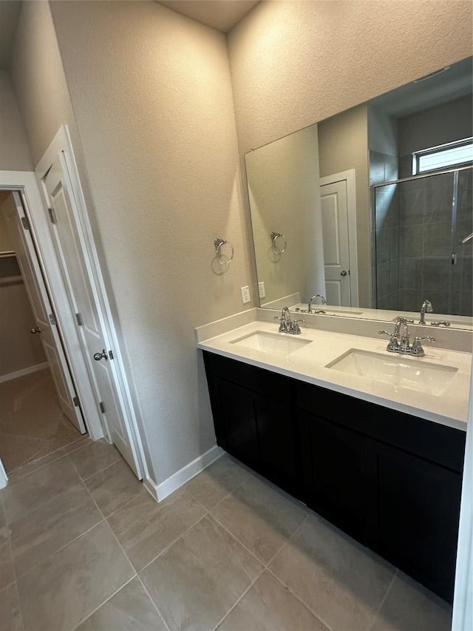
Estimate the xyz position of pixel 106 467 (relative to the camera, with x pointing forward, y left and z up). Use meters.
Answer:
(2.13, 0.94, -1.09)

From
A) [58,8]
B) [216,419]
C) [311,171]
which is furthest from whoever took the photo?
[216,419]

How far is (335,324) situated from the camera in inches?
69.2

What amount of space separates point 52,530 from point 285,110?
271cm

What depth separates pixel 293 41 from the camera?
150 cm

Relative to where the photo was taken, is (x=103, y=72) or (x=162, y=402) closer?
(x=103, y=72)

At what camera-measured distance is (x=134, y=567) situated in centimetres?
143

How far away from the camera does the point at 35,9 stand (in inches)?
52.2

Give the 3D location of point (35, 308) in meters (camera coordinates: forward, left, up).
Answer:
(2.71, 1.84, 0.06)

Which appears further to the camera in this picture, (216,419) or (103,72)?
(216,419)

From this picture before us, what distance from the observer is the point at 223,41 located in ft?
5.81

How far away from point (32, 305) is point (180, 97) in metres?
2.26

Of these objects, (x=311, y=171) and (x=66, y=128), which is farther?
(x=311, y=171)

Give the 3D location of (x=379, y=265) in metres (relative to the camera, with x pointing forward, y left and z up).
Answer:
(1.52, -0.73, 0.25)

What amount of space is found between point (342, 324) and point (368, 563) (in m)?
1.13

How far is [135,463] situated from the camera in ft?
6.25

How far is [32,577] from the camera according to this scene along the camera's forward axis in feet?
4.73

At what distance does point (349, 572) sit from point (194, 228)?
187cm

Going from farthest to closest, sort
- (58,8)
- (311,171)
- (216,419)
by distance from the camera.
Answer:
(216,419) → (311,171) → (58,8)

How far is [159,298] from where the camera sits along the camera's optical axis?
1.65 m

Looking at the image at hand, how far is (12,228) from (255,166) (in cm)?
206

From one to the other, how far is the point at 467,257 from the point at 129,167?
1.59 meters

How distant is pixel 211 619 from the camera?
1.21 m
